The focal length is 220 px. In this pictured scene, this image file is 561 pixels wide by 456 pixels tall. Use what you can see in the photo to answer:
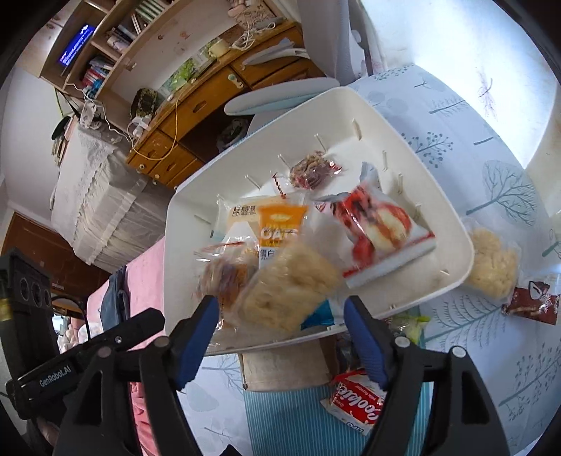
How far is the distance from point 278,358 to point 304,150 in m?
0.283

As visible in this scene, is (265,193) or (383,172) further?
(265,193)

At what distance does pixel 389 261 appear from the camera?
0.176 meters

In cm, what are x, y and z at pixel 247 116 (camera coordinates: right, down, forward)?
(-24.5, -89.4, 134.8)

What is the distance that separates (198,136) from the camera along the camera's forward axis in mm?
1193

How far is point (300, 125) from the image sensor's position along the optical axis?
26.2cm

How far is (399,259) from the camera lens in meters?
0.173

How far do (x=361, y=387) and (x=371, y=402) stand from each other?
0.019m

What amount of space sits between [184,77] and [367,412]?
1.538 meters

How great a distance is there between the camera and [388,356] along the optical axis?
2.55 inches

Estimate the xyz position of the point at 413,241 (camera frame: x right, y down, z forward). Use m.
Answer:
(0.120, 0.001, 0.170)

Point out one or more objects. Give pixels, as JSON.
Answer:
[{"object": "puffed-snack bag", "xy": [291, 284]}]

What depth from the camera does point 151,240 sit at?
1.538m

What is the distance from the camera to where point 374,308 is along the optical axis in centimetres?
19.5

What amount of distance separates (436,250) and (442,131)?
0.187 m

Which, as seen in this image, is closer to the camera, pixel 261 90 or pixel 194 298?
pixel 194 298

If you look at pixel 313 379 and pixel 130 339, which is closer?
pixel 130 339

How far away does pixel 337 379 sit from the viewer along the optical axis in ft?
0.537
